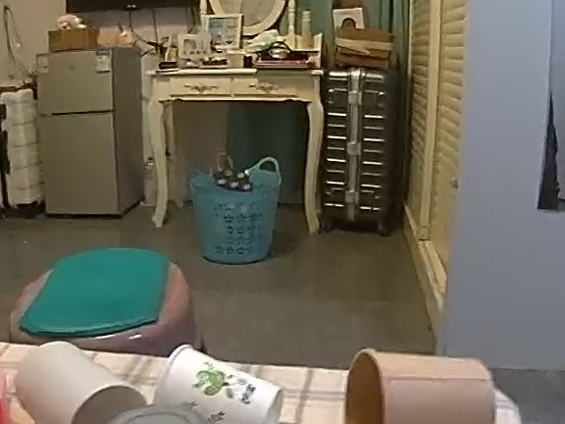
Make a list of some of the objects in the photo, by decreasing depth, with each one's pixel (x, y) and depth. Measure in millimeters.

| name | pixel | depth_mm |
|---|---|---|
| gray mini fridge | [90, 126] | 2714 |
| black suitcase | [359, 181] | 2559 |
| white dressing table | [168, 86] | 2526 |
| blue laundry basket | [234, 227] | 2242 |
| teal stool | [116, 299] | 824 |

